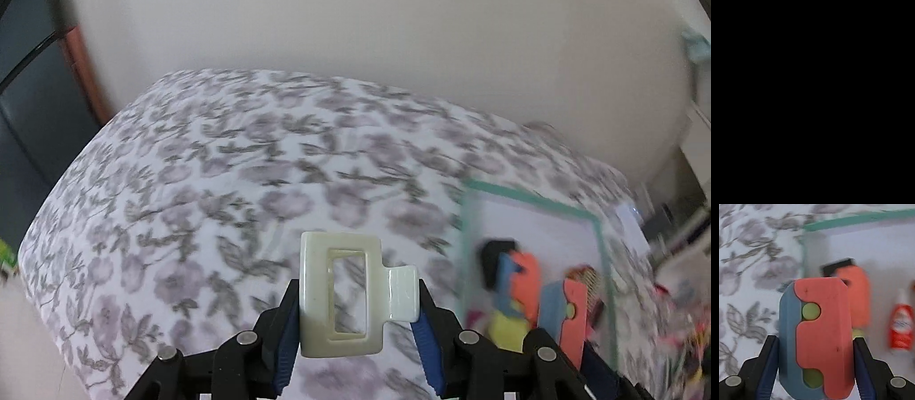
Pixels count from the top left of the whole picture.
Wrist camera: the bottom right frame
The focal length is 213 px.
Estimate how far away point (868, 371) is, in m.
0.083
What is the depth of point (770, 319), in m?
0.274
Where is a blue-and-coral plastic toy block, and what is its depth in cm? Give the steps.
Pixel: (816, 339)
Opposite edges: (780, 340), (852, 337)
Apparent span = sqrt((852 - 780)^2 + (340 - 337)^2) = 72 px
Physical span ≈ 3.9 cm
Distance = focal length * physical span / apparent span = 213 * 3.9 / 72 = 11.5 cm
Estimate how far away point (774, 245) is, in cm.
34.4
